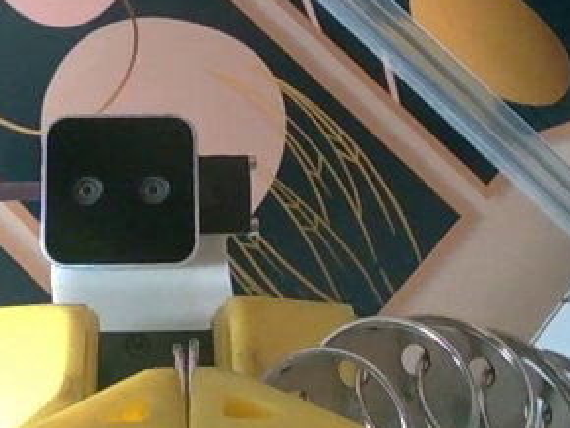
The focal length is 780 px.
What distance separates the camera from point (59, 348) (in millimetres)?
117

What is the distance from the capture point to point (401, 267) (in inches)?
32.79

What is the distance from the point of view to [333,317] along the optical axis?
142 mm

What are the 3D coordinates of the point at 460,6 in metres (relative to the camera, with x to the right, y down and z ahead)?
(0.166, -0.197, 0.748)

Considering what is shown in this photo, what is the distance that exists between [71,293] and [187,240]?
0.035 metres

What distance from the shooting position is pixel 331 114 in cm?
82.9

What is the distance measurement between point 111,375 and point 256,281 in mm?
606

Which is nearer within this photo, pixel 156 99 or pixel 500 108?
pixel 156 99

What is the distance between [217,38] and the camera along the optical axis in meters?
0.807

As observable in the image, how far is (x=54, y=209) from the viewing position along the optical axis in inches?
8.13

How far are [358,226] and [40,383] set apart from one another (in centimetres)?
71.9

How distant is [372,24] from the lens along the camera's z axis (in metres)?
0.827

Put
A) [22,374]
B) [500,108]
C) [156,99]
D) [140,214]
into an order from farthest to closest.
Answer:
[500,108]
[156,99]
[140,214]
[22,374]

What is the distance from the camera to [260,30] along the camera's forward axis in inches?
32.25

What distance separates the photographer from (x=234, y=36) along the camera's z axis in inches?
31.97

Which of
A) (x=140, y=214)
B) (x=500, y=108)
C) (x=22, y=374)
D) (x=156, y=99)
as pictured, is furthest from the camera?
(x=500, y=108)

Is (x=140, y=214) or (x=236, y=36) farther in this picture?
(x=236, y=36)

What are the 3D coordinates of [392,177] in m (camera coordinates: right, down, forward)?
(0.110, -0.040, 0.839)

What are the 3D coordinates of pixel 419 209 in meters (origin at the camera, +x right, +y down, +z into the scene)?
(0.138, -0.007, 0.843)

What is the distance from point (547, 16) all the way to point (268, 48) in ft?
0.910

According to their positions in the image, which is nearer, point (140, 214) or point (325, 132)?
point (140, 214)

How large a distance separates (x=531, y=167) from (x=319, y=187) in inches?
8.73
